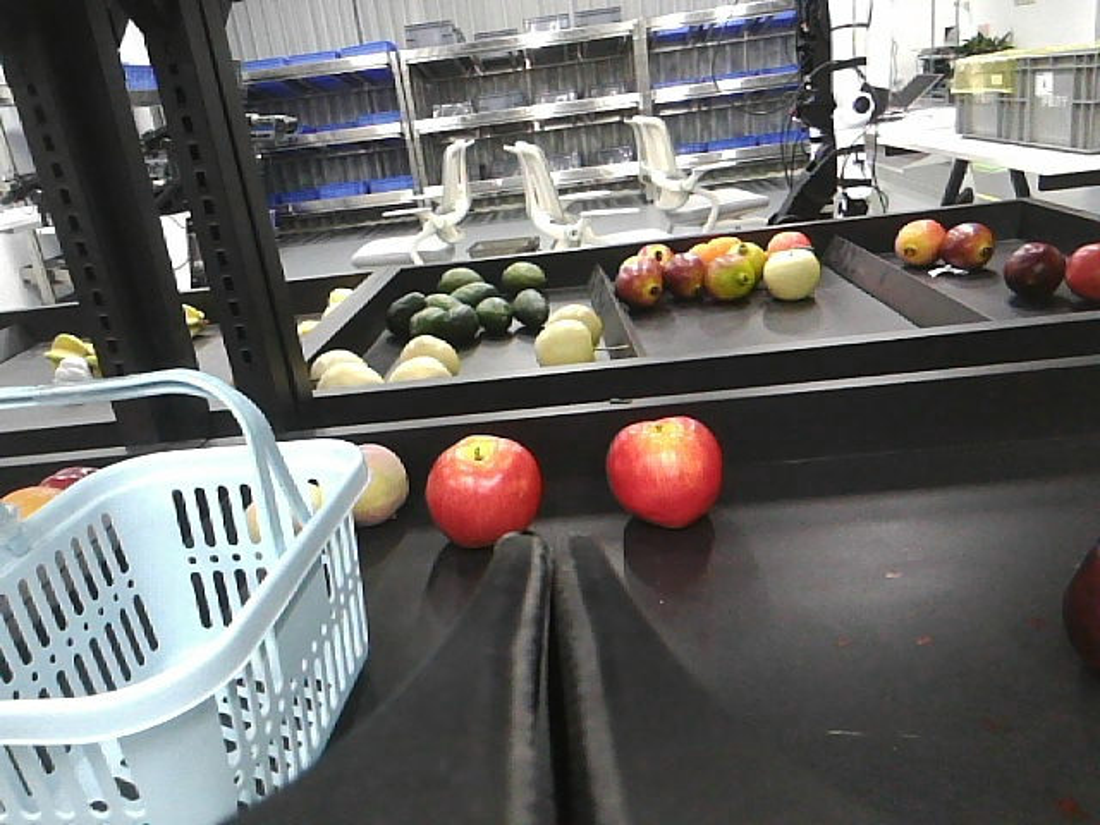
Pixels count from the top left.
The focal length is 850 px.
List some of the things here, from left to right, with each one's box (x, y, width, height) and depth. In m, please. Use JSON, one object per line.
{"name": "white plastic basket", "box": [0, 370, 368, 455], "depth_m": 0.619}
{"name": "orange fruit", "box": [0, 485, 62, 34], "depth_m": 0.729}
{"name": "red apple", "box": [40, 466, 56, 24], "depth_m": 0.816}
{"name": "red apple", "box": [425, 435, 118, 113], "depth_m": 0.685}
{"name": "red apple", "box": [607, 416, 117, 112], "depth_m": 0.678}
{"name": "red apple", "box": [614, 256, 49, 52], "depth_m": 1.344}
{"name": "red apple", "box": [663, 253, 43, 46], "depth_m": 1.373}
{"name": "red apple", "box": [705, 251, 51, 50], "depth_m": 1.332}
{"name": "red apple", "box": [765, 230, 48, 23], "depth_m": 1.444}
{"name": "red apple", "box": [894, 218, 53, 48], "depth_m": 1.385}
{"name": "red apple", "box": [940, 222, 55, 50], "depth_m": 1.321}
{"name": "red apple", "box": [1002, 242, 64, 57], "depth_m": 1.139}
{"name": "red apple", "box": [1066, 242, 34, 59], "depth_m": 1.092}

